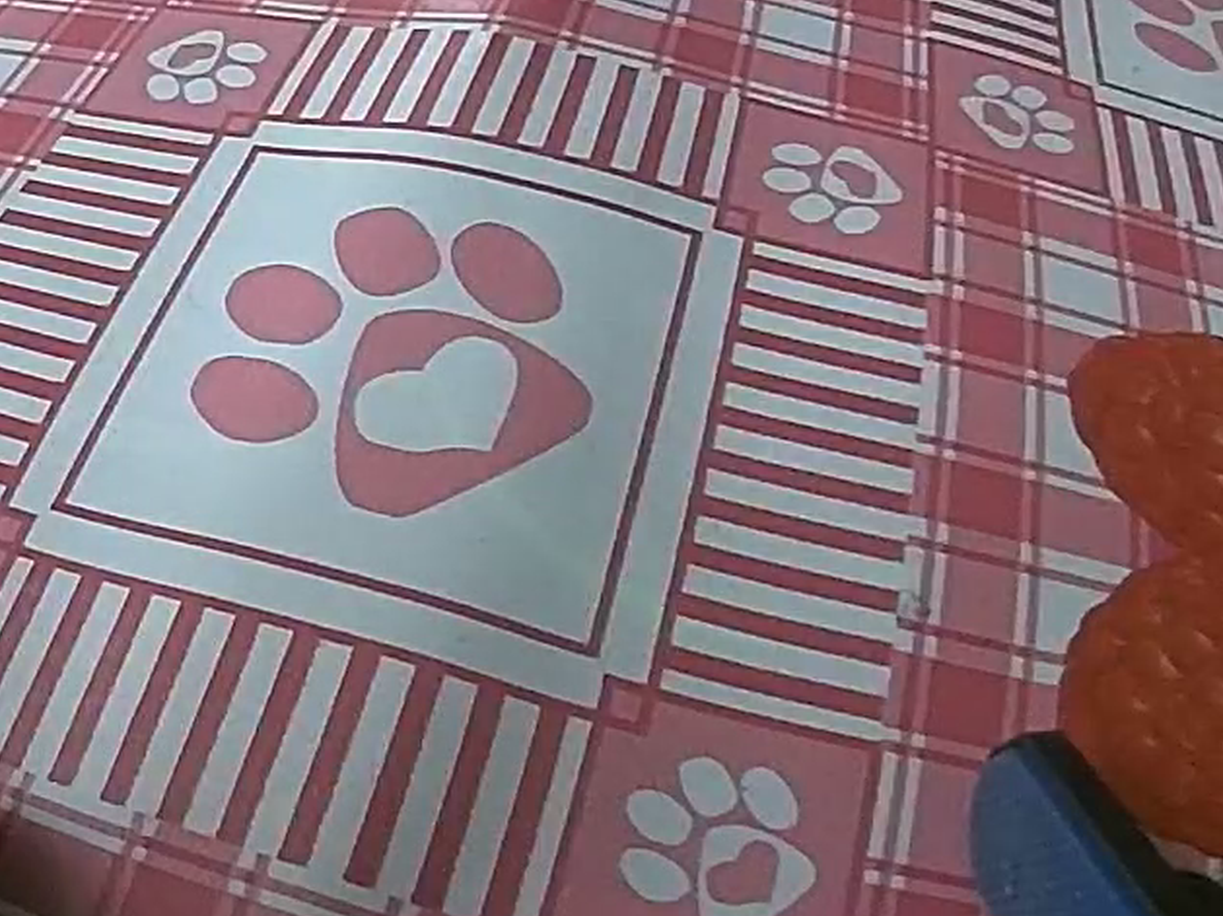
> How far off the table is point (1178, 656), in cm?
0.0
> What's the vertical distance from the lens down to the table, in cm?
11.3
